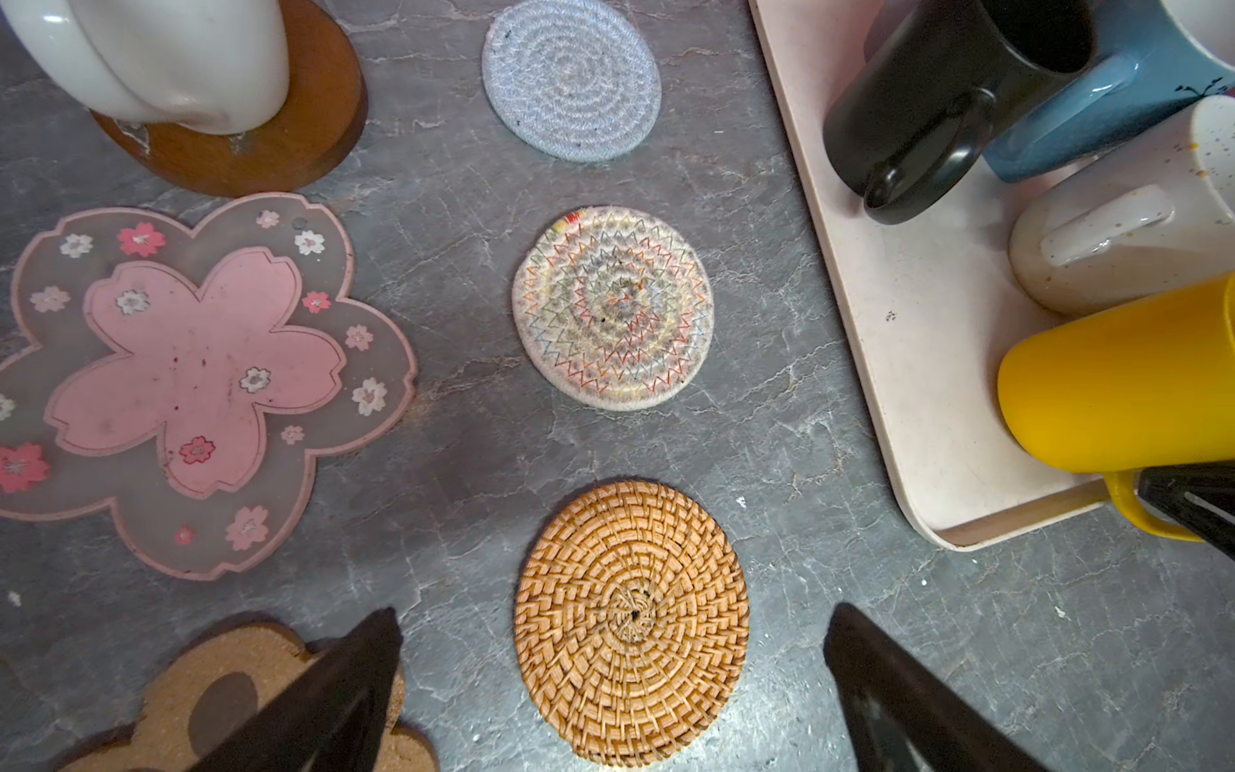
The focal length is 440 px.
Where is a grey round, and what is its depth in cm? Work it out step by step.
Pixel: (572, 78)
Edges: (482, 81), (660, 81)
Span in pixels = 660 − 482 = 178 px
Physical span ≈ 10.5 cm
Distance from the camera = focal length × physical span / span in pixels = 440 × 10.5 / 178 = 26.0 cm
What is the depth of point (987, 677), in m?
0.231
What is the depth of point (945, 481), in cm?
25.0
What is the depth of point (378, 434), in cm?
18.8
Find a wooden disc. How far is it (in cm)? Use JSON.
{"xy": [287, 140], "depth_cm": 20.0}
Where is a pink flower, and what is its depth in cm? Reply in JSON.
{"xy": [193, 374], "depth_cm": 17.9}
